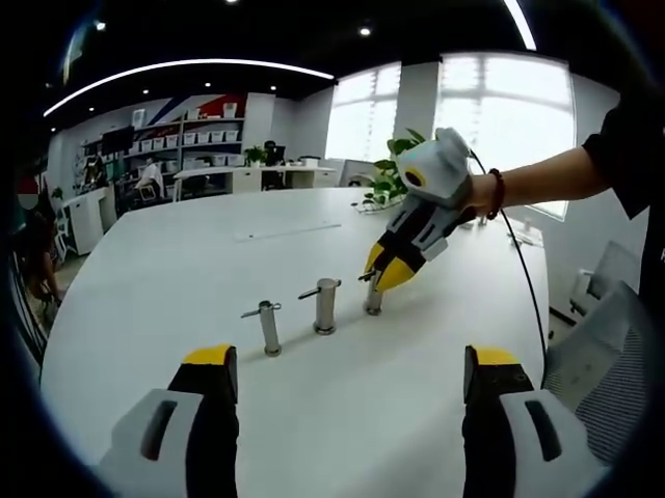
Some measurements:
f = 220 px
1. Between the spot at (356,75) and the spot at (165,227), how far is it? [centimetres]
Approx. 426.6 centimetres.
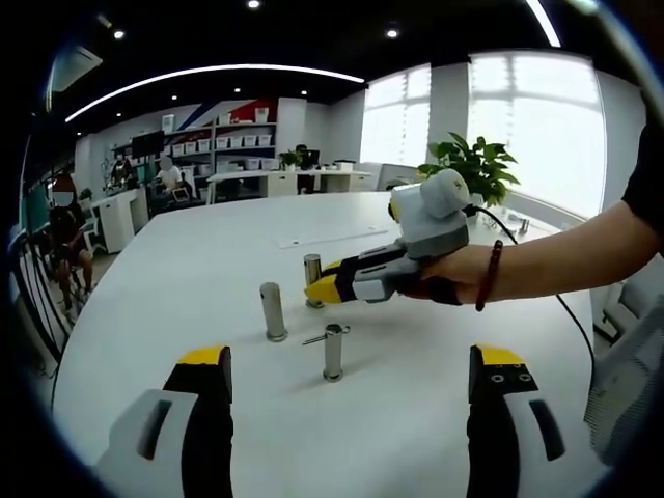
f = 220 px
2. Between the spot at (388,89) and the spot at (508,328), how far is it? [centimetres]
Approx. 426.6 centimetres.
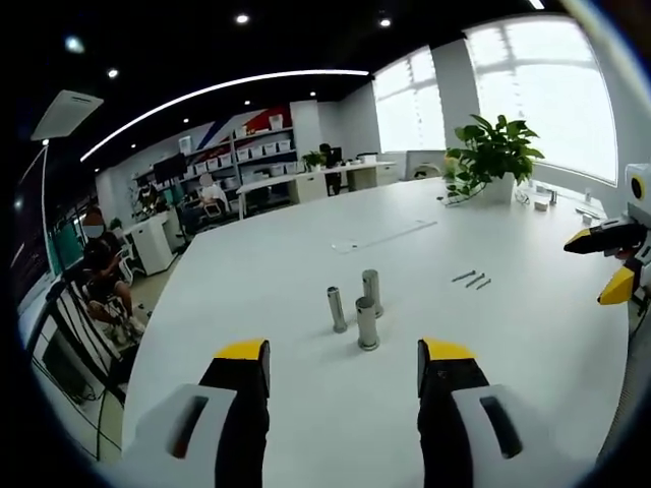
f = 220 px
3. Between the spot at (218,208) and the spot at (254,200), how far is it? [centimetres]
Approx. 82.5 centimetres.
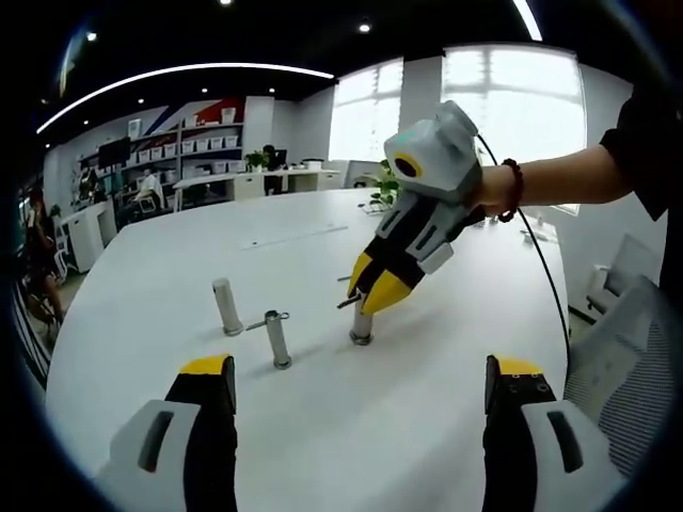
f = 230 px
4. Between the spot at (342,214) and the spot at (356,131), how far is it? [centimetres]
Approx. 341.7 centimetres.
